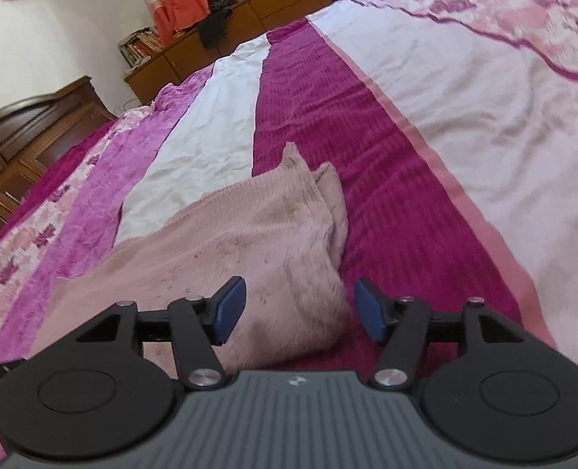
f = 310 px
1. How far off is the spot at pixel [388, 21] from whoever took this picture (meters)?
0.555 meters
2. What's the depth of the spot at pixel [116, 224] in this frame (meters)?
0.510 meters
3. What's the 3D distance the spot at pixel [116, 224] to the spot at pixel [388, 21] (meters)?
0.703 meters
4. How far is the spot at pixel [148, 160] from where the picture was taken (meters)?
0.673 meters
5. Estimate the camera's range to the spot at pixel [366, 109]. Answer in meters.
0.342 meters
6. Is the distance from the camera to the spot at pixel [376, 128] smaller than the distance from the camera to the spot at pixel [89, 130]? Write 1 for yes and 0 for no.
1
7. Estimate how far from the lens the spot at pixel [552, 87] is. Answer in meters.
0.202 meters
